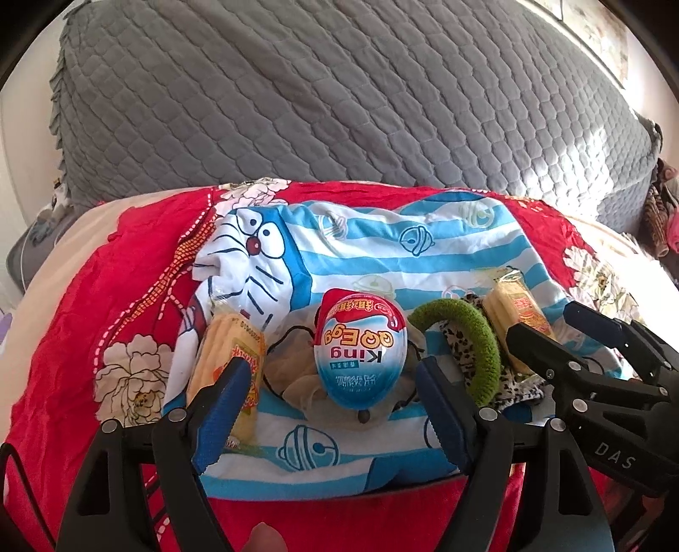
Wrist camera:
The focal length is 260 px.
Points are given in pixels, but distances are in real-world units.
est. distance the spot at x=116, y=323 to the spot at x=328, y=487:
22 cm
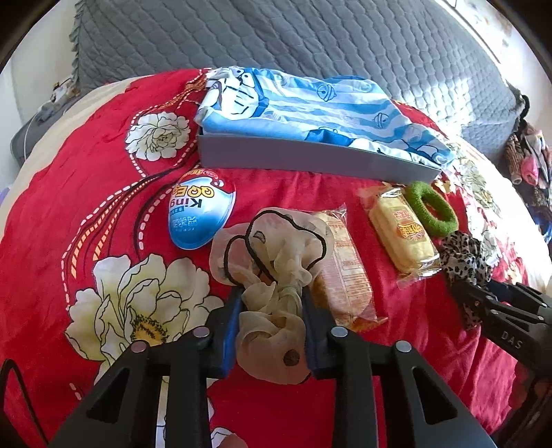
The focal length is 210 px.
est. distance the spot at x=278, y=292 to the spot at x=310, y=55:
62 cm
